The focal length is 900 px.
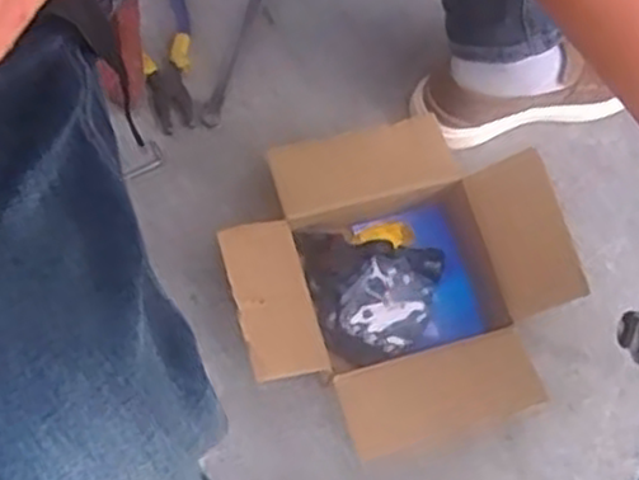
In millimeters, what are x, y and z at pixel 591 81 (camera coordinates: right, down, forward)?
(273, -159, 909)

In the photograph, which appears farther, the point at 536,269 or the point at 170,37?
the point at 170,37

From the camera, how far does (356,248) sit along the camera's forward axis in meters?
0.871

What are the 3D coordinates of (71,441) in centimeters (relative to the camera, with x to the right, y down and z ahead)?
(-9.3, 7.5, 33.6)

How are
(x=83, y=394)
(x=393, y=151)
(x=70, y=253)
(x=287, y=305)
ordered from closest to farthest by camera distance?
(x=83, y=394) → (x=70, y=253) → (x=287, y=305) → (x=393, y=151)

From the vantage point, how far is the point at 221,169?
0.932m

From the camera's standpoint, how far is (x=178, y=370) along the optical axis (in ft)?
1.293

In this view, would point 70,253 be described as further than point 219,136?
No

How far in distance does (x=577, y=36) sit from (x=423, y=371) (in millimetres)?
428

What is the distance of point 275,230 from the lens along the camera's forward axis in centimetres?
81.5

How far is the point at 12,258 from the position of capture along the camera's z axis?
0.384 meters

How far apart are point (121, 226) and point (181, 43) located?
0.552 m

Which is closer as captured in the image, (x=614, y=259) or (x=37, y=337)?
(x=37, y=337)

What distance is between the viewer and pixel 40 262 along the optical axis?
0.388 metres

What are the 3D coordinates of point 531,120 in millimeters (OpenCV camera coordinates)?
(236, -134, 1004)

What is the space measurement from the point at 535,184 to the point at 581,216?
168mm

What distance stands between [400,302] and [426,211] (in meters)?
0.110

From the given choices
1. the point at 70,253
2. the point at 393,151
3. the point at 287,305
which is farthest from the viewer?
the point at 393,151

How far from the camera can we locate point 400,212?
90.8cm

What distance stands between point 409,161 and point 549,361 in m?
0.245

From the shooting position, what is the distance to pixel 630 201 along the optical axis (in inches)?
38.06

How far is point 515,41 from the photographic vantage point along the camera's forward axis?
2.718 ft

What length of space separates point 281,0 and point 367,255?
1.066ft
